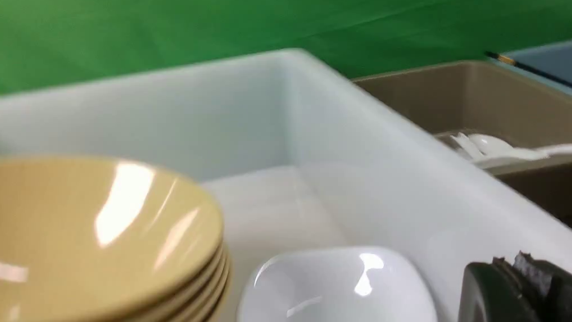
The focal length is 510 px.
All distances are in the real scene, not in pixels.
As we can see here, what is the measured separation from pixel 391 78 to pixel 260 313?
1.341 feet

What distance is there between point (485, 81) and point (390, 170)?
1.143ft

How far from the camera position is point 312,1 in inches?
24.14

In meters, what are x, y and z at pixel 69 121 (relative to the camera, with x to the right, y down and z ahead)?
(-0.230, -0.041, 0.560)

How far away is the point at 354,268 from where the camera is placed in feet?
1.22

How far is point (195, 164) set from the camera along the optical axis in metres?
0.62

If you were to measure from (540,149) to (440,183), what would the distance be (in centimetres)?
30.1

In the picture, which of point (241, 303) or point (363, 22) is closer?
point (241, 303)

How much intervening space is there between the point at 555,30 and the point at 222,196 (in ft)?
1.74

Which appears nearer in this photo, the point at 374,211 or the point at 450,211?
the point at 450,211

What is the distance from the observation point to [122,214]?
39.2 cm

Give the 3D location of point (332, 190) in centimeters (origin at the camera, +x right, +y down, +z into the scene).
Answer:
(4.8, 3.1, 52.7)

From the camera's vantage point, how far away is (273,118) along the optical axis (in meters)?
0.62

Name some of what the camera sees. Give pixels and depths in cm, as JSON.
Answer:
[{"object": "plates", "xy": [339, 299], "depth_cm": 36.7}]

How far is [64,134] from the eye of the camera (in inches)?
22.16

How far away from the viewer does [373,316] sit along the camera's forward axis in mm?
354

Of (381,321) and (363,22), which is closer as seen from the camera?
(381,321)

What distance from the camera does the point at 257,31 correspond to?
61.0 cm
